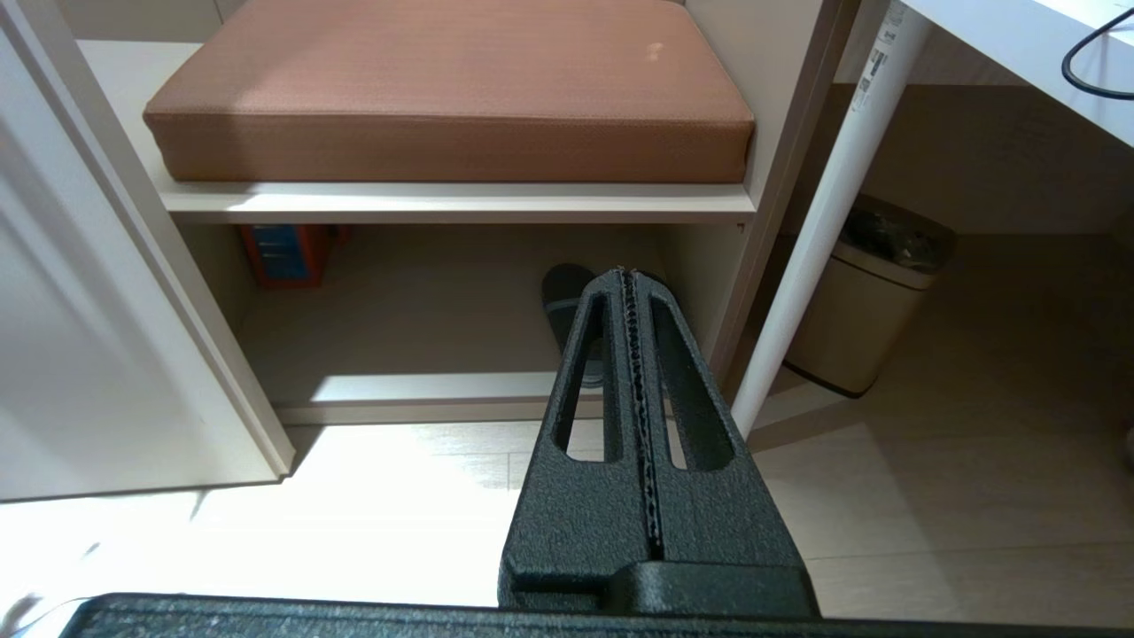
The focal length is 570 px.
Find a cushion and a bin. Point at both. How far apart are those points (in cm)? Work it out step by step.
Cushion: pixel (337, 89), depth ≈ 64.8 cm
Bin: pixel (891, 253), depth ≈ 83.5 cm
Difference in the image plane ≈ 75.8 cm
Depth difference = 83.5 - 64.8 = 18.7 cm
Total distance = sqrt(difference in the image plane^2 + depth difference^2) = sqrt(75.8^2 + 18.7^2) = 78.1 cm
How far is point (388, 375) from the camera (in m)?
0.936
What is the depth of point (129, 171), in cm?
52.7
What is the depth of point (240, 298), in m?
0.994
